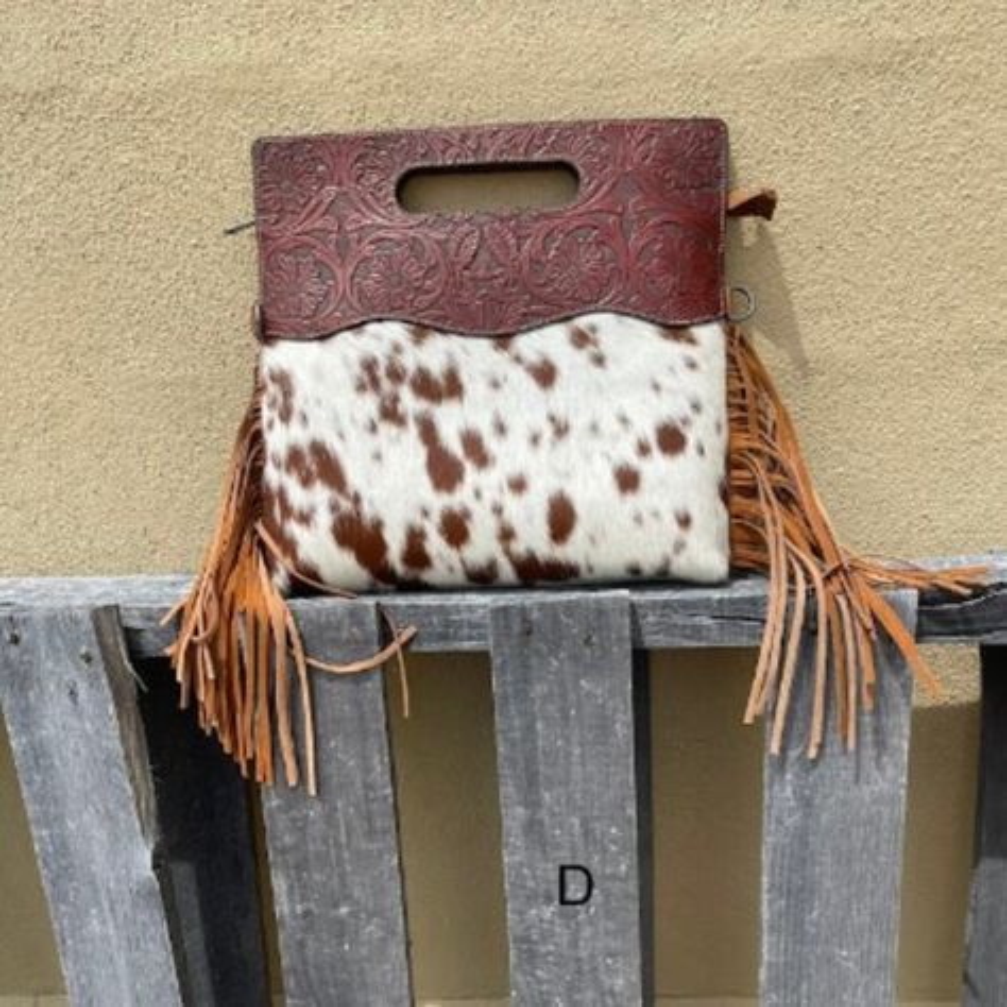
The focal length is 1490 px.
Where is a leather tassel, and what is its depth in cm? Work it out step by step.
Location: (808, 566)
Endpoints: (731, 328), (855, 744)
Apparent size = √((855 − 731)² + (744 − 328)²) = 434 px
Physical size ≈ 27.0 cm
Distance = focal length × physical size ÷ apparent size = 1490 × 27.0 ÷ 434 = 92.7 cm
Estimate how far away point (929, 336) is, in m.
1.007
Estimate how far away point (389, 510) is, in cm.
93.4
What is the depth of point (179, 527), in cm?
108.3
